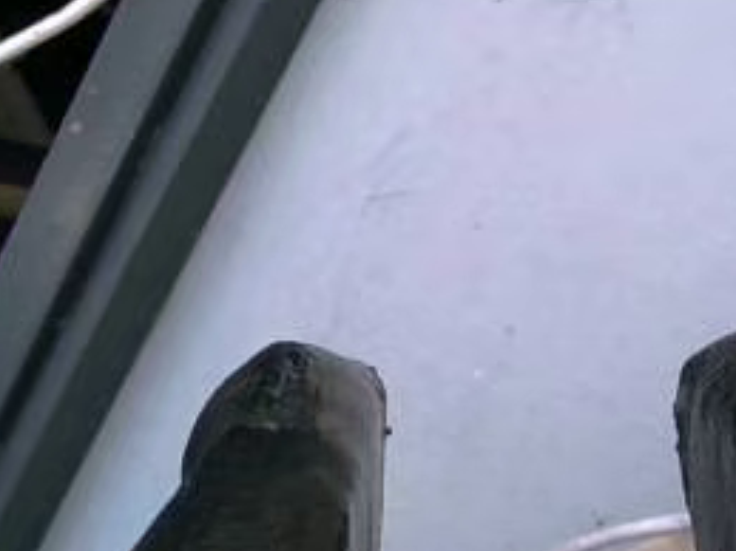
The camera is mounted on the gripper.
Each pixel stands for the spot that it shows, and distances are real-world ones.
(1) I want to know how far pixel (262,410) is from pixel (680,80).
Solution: 0.530 metres
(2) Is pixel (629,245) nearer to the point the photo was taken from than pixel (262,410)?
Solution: No
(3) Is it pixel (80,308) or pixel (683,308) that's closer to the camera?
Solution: Pixel (683,308)
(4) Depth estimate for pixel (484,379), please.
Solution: 0.634 metres
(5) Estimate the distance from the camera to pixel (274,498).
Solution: 0.069 metres
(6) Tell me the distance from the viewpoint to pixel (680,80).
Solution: 0.573 metres
